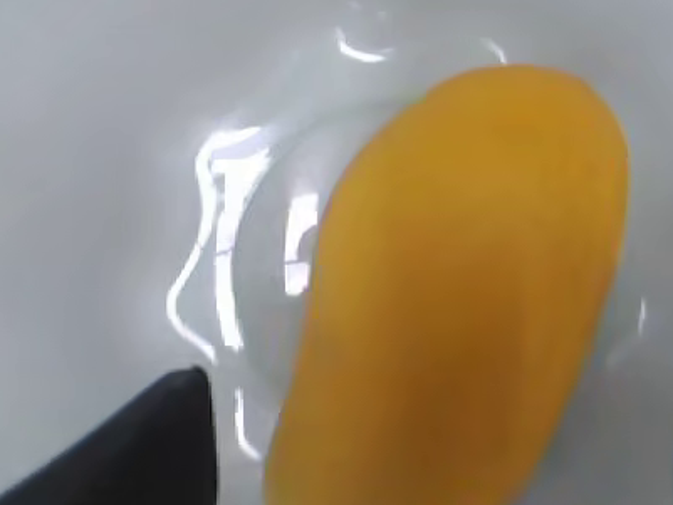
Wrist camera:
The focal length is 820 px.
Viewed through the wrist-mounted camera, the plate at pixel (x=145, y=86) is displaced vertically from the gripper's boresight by 3.4 centimetres up.
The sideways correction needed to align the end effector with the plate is 6.7 centimetres left.
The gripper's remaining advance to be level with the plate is 8.7 centimetres.
